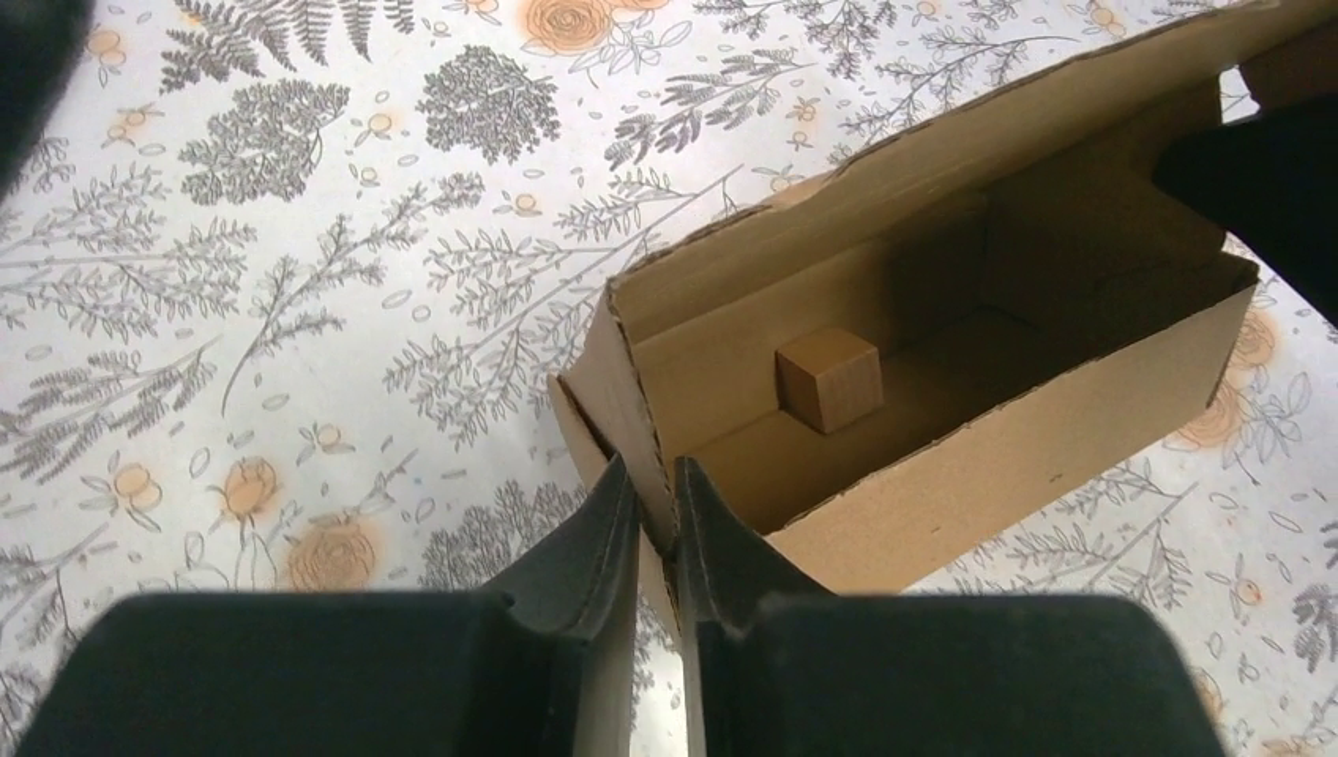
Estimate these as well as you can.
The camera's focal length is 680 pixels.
Say the depth of the small brown cube at (829, 380). Roughly is fine.
23 cm.
What width must the gripper clear to close on the small brown cube at (829, 380)? Roughly is fine.
4 cm.
